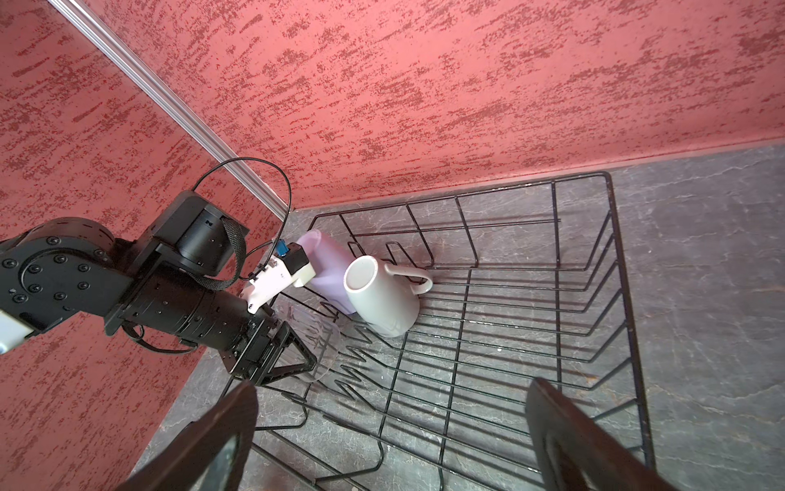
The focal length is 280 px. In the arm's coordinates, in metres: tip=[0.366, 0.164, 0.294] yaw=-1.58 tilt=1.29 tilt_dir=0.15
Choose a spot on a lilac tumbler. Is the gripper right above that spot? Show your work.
Lilac tumbler: at (331, 258)
Spot straight below the gripper: (527, 487)
Error right in the image ≈ -0.175 m
Error up in the image ≈ 0.240 m
Image right, in the arm's axes = (cos(yaw), sin(yaw)) = (cos(-1.58), sin(-1.58)) = (-0.009, -1.000)
Image up, in the arm's axes = (-sin(yaw), cos(yaw)) = (1.000, -0.009)
Move = error right × image right + error up × image up = -0.175 × (-0.009, -1.000) + 0.240 × (1.000, -0.009) = (0.242, 0.173) m
Target = tip + move = (0.366, 0.164) + (0.242, 0.173) = (0.608, 0.337) m
Length of the move = √(0.242² + 0.173²) = 0.297 m
Lined up (within 0.02 m)? 0.297 ≥ 0.02, so no
